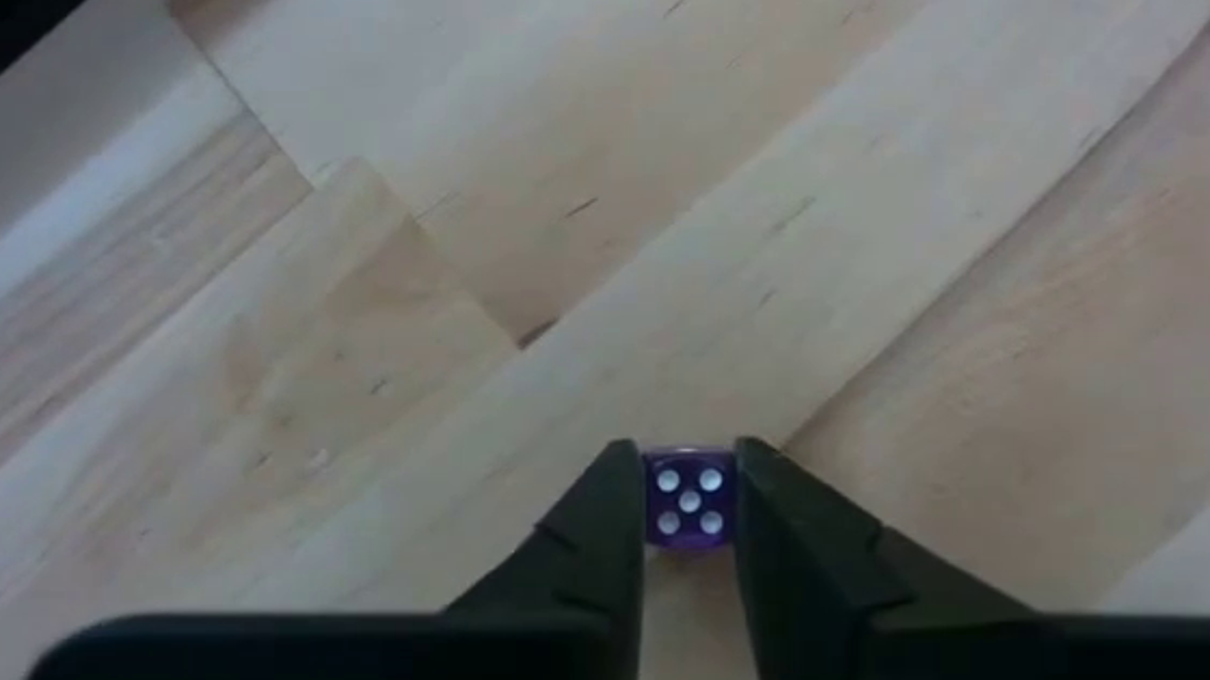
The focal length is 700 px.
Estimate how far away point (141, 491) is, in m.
0.112
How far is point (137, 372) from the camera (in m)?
0.113
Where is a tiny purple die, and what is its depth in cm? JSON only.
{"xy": [690, 473], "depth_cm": 9.6}
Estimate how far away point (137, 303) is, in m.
0.113
